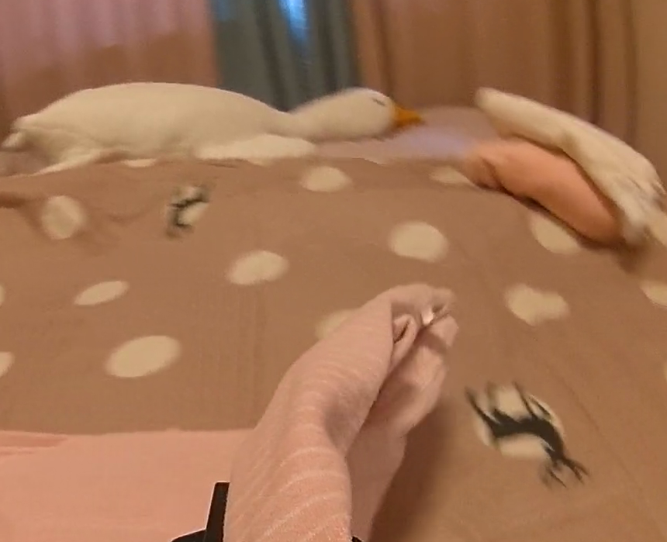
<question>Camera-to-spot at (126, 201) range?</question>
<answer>683 millimeters</answer>
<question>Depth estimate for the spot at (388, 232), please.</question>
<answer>614 millimeters</answer>
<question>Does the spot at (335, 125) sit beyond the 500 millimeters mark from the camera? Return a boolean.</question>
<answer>True</answer>
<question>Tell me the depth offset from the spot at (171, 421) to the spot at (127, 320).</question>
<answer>165 millimeters</answer>
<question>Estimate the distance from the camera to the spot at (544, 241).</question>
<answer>593 millimeters</answer>
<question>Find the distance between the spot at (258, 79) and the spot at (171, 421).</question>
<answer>1224 millimeters</answer>
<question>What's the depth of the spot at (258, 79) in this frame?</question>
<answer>1336 millimeters</answer>
